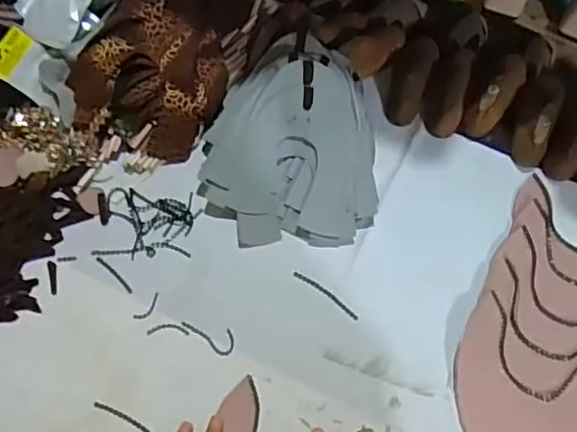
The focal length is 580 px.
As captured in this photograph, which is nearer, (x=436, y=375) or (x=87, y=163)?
(x=436, y=375)

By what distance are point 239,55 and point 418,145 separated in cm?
25.6

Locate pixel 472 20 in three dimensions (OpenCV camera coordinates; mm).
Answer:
(273, -289, 863)

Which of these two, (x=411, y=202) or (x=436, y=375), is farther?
(x=411, y=202)

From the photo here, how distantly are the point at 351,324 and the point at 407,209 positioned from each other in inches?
6.12

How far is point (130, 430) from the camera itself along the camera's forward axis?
59.6cm

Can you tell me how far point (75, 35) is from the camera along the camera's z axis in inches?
29.87

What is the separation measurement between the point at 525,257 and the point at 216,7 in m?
0.499

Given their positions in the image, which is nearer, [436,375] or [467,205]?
[436,375]

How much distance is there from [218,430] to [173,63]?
42.0 cm

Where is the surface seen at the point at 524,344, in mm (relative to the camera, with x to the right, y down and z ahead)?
(254, 139, 630)

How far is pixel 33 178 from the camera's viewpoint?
704 mm

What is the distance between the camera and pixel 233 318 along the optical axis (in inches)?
25.57

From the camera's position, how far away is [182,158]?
2.386 ft

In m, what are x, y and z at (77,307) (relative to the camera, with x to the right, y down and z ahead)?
(-0.237, 0.102, 0.655)

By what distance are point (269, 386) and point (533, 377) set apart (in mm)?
278

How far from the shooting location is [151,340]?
2.093 ft

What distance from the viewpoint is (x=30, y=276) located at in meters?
0.665

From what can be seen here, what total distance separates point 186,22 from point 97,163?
0.205 m

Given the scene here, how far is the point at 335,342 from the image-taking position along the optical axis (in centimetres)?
64.0

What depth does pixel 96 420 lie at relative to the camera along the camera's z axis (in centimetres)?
60.1
